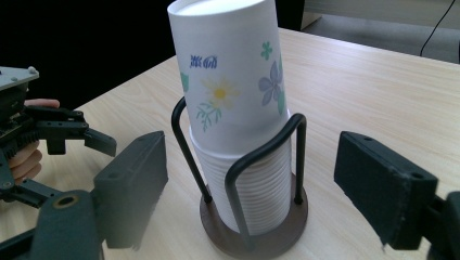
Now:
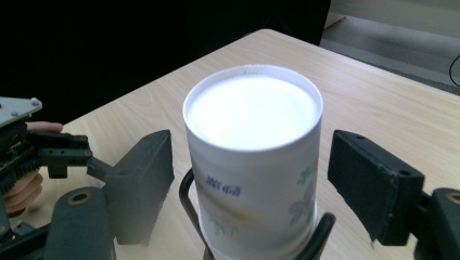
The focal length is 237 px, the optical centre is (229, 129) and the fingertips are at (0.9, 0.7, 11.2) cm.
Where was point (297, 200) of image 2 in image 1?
[265, 77]
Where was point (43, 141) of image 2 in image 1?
[41, 115]
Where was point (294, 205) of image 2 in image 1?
[262, 80]
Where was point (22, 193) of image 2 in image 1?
[23, 165]
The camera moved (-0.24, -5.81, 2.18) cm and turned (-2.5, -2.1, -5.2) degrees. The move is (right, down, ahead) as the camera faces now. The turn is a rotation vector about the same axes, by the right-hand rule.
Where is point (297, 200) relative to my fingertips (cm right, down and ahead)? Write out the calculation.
Match in image 1: (265, 77)
Lens distortion: small
Without the rotation = (265, 77) rotated by (2.5, 2.1, 5.2) degrees = (279, 70)
Parallax in y = 70 − 200 = -130 px
Pixels from centre = 70 − 129 = -59 px
Depth = (focal length × move down − pixels from centre × move ahead) ÷ parallax = (237 × (-5.81) − (-59) × 2.18) ÷ (-130) = (-1376.97 − (-128.62)) ÷ (-130) = -1248.35 ÷ (-130) = 9.6 cm
Right of the camera = (x − centre x) × depth ÷ focal length = (297 − 229) × 9.6 ÷ 237 = 2.8 cm
Down from the camera = (y − centre y) × depth ÷ focal length = (200 − 129) × 9.6 ÷ 237 = 2.9 cm
Offset = (right, down, depth) − fingertips = (2.8, 2.9, 9.6) − (0.9, 0.7, 11.2) = (1.9, 2.2, -1.6) cm
If I closed now, would that point be between the fingertips? maybe
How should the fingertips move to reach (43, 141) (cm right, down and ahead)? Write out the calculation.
Match in image 1: (41, 115)
Lens distortion: small
Without the rotation = (41, 115) rotated by (2.5, 2.1, 5.2) degrees = (56, 89)
Parallax in y = 89 − 141 = -52 px
Pixels from centre = 89 − 129 = -40 px
Depth = (focal length × move down − pixels from centre × move ahead) ÷ parallax = (237 × (-5.81) − (-40) × 2.18) ÷ (-52) = (-1376.97 − (-87.2)) ÷ (-52) = -1289.77 ÷ (-52) = 24.8 cm
Right of the camera ≈ -19.7 cm
Down from the camera ≈ 1.3 cm
Offset = (right, down, depth) − fingertips = (-19.7, 1.3, 24.8) − (0.9, 0.7, 11.2) = (-20.6, 0.6, 13.6) cm
If I closed now, would that point be between the fingertips? no
